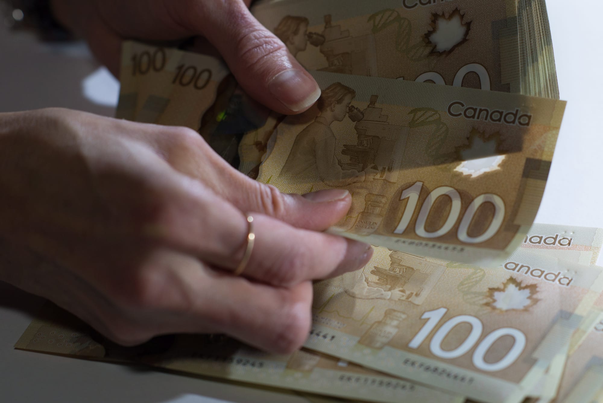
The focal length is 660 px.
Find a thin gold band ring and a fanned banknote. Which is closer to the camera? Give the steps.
Thin gold band ring: pixel (247, 249), depth ≈ 21.2 cm
Fanned banknote: pixel (422, 163), depth ≈ 28.0 cm
Compare the depths: 21.2 < 28.0
Answer: thin gold band ring
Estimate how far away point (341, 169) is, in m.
0.287
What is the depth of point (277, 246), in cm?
21.7
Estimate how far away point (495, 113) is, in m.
0.274
